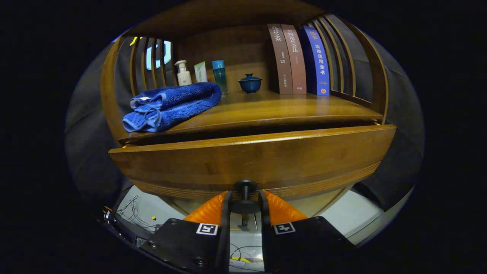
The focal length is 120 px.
Prompt: Measure how far the pale tube at (200, 71) and the dark blue lidded cup at (250, 83) are from each other. Tell me briefly.
Response: Straight line: 16.9 cm.

Prompt: The drawer at (251, 159) or the pump bottle at (183, 73): which one is farther away from the camera? Answer in a sentence.
Response: My answer is the pump bottle.

Prompt: What's the depth of the teal bottle at (219, 76) in this frame? Answer in a sentence.
Response: The camera is 33.1 cm from the teal bottle at (219, 76).

Prompt: Need the closer of the dark blue lidded cup at (250, 83) and the countertop at (273, 108) to the camera. Answer in a sentence.
Response: The countertop is closest.

